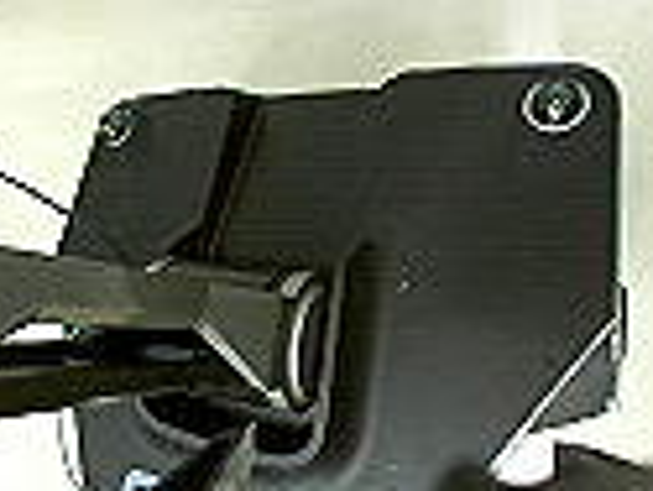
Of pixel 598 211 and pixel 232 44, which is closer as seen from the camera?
pixel 598 211

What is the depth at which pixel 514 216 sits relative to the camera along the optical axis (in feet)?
1.37

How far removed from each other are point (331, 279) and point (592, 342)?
0.708 ft

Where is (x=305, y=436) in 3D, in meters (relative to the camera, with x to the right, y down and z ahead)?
(-0.018, 0.171, 0.422)

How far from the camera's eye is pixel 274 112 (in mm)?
609

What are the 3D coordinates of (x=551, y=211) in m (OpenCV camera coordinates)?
(0.197, -0.030, 0.410)

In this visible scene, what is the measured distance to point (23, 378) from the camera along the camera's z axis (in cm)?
23.0

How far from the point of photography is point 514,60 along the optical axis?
73.6 cm

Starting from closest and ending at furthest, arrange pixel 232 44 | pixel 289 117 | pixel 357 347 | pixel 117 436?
pixel 357 347 → pixel 117 436 → pixel 289 117 → pixel 232 44

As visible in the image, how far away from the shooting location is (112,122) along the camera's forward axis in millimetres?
629

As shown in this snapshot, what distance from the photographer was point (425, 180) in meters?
0.45

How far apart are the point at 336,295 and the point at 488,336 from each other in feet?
0.43

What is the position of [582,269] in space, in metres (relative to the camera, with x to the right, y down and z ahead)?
(0.214, 0.020, 0.391)

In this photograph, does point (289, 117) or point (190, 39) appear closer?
point (289, 117)

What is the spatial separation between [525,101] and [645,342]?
0.37 m

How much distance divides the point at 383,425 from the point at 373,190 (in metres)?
0.22

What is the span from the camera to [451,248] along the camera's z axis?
42.6 cm

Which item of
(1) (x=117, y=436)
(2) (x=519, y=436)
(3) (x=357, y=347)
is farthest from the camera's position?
(1) (x=117, y=436)

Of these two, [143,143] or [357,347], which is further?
[143,143]

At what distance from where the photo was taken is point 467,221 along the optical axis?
429mm

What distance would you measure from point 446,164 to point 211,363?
0.907ft

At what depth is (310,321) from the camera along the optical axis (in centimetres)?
38.5

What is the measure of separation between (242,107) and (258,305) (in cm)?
32.9
